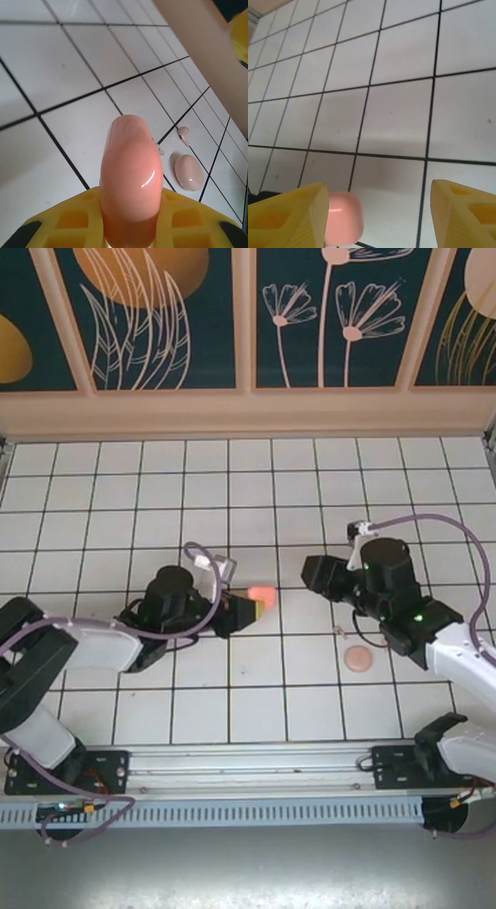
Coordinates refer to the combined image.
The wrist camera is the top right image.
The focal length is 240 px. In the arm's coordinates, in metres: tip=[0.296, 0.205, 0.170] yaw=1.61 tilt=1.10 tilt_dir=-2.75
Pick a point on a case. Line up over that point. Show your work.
Case: pixel (344, 218)
Spot straight below the gripper: (479, 219)
Gap right in the picture ≈ -0.071 m
Gap up in the picture ≈ -0.001 m
Picture right, in the arm's axes = (cos(yaw), sin(yaw)) = (cos(1.61), sin(1.61)) = (-0.039, 0.999)
Picture up, in the arm's axes = (-sin(yaw), cos(yaw)) = (-0.999, -0.039)
Move = gap right * picture right + gap up * picture up = -0.071 * (-0.039, 0.999) + (-0.001) * (-0.999, -0.039) = (0.004, -0.071) m
New position = tip + move = (0.296, 0.205) + (0.004, -0.071) = (0.300, 0.134) m
Distance to move = sqrt(0.004^2 + (-0.071)^2) = 0.071 m
Lined up before moving (within 0.02 m)? 0.071 >= 0.02, so no
